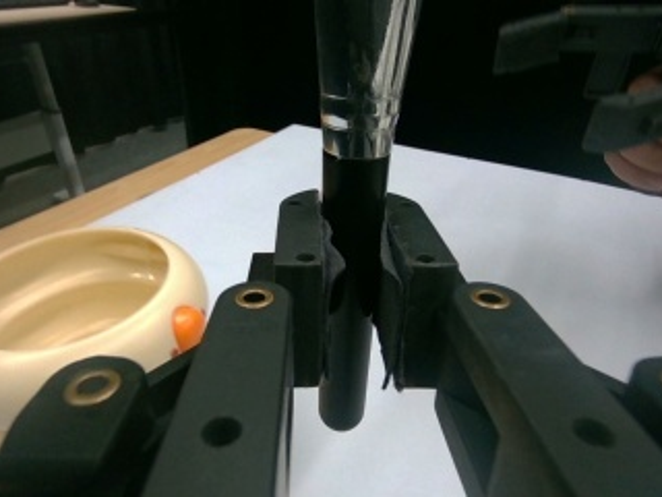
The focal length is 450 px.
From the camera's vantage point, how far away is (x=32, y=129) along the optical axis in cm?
155.7

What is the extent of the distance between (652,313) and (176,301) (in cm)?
32.4

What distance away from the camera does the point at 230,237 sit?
0.392 metres

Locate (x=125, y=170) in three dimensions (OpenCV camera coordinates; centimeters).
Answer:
(-96.8, -36.5, 207.5)

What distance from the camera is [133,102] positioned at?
2349mm

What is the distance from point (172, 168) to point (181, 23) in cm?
98.3

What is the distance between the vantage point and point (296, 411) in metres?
0.244

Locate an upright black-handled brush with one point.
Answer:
[354,208]

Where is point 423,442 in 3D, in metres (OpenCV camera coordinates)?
(0.047, 0.099, 0.230)

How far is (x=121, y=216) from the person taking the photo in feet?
1.370

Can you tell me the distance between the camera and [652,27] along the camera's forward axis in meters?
0.233

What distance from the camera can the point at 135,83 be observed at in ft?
7.615

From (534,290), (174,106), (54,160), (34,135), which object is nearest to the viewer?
(534,290)

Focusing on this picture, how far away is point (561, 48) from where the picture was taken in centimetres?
24.7

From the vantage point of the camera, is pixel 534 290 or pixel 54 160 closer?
pixel 534 290

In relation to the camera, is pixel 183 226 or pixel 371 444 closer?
pixel 371 444

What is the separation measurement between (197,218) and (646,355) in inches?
14.29

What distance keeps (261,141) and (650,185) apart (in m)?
0.438
